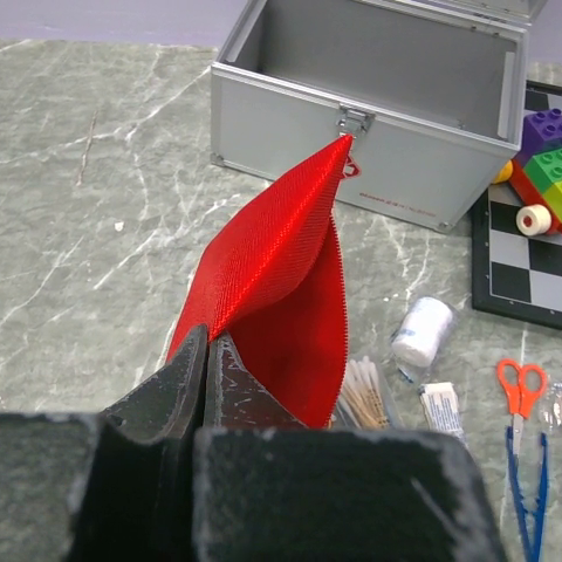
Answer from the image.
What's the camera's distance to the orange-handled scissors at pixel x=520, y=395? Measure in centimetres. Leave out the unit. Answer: 37.9
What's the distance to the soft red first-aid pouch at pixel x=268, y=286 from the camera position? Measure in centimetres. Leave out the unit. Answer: 14.9
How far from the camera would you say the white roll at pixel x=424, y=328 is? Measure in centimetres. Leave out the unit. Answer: 37.2
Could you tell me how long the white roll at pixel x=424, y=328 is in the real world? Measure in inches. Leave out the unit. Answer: 2.4
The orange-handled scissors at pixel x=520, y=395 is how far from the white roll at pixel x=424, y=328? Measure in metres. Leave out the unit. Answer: 0.102
